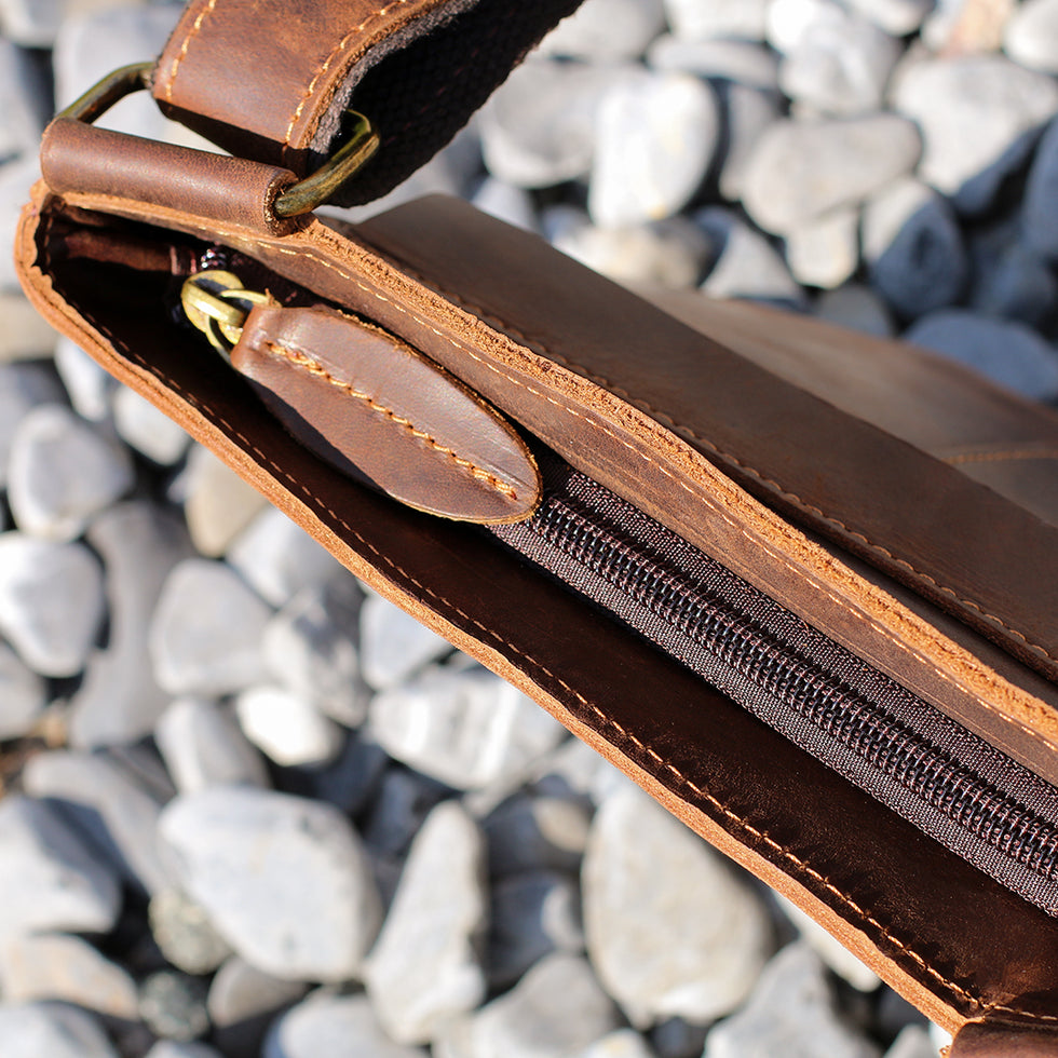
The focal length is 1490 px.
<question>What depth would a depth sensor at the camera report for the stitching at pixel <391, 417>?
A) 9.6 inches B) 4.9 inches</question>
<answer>A</answer>
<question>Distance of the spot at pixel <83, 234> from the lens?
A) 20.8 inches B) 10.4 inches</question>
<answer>B</answer>
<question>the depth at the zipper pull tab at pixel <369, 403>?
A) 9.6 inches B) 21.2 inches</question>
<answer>A</answer>
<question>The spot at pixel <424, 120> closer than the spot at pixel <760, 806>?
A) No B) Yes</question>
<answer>A</answer>
